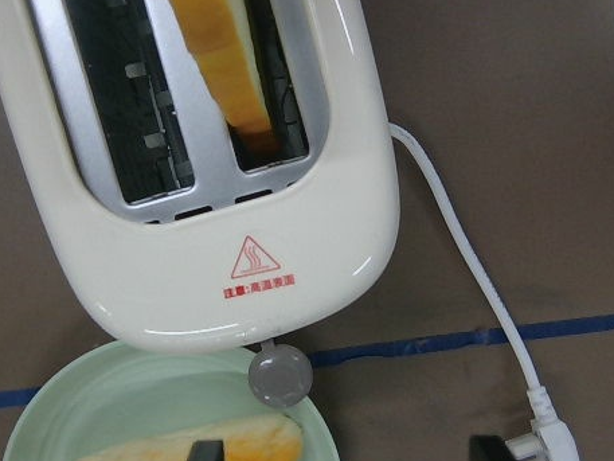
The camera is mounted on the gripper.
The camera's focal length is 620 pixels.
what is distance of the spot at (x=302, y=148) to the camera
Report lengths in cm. 22.9 centimetres from the camera.
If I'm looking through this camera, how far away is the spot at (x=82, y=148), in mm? The spot at (x=82, y=148) sits about 219 millimetres away.
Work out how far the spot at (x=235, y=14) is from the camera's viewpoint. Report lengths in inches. It's 6.6 inches away.
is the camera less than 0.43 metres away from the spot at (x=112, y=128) yes
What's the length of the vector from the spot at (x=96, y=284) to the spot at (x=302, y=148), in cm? Straight line: 8.9 centimetres.
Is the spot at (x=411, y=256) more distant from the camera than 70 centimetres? no
